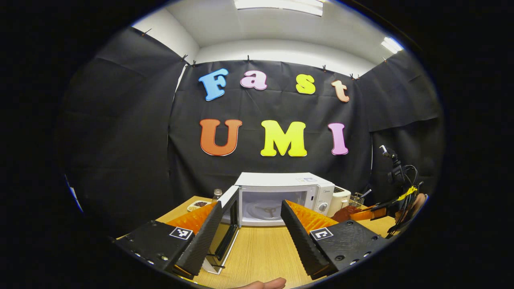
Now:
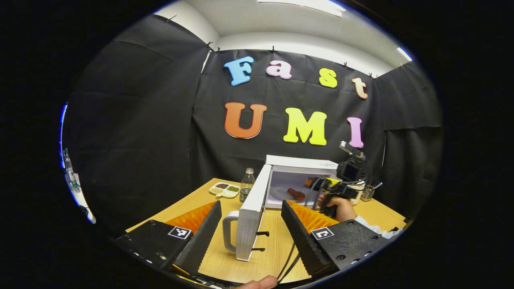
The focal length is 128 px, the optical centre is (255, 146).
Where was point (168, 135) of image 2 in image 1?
[146, 155]
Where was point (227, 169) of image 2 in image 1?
[205, 187]
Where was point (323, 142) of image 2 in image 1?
[304, 153]
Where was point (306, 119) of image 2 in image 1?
[284, 131]
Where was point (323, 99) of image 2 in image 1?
[301, 108]
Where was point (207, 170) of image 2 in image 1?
[187, 188]
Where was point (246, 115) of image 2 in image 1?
[221, 131]
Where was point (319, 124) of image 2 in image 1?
[298, 134]
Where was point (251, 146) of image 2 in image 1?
[228, 163]
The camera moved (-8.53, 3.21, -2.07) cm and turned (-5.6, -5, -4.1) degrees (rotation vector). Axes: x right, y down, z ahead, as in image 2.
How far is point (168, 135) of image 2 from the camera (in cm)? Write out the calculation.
In image 1: (146, 155)
Lens distortion: too large to triangulate
Estimated depth ≈ 66.3 cm
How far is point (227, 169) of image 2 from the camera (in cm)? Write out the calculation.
In image 1: (205, 187)
Lens distortion: too large to triangulate
Estimated depth ≈ 86.3 cm
